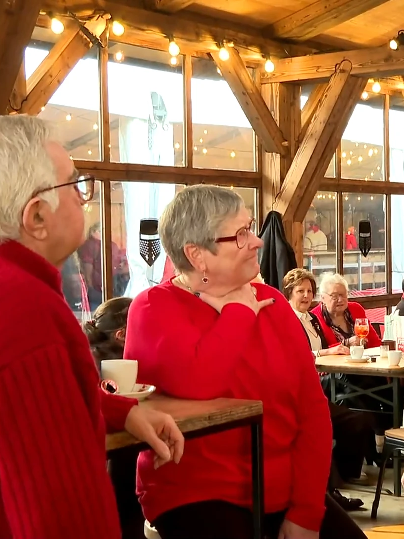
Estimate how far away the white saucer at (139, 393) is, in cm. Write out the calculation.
Opposite edges: (117, 394), (155, 388)
Actual size: about 9.3 cm
Size in the image = sqrt((155 - 117)^2 + (394 - 388)^2) = 38 px
Focal length: about 790 px
Depth = focal length * actual size / size in the image = 790 * 9.3 / 38 = 193.3 cm
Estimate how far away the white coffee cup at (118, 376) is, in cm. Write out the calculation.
Opposite edges: (100, 376), (137, 376)
Actual size: about 8.6 cm
Size in the image = 137 - 100 = 37 px
Depth = focal length * actual size / size in the image = 790 * 8.6 / 37 = 183.6 cm
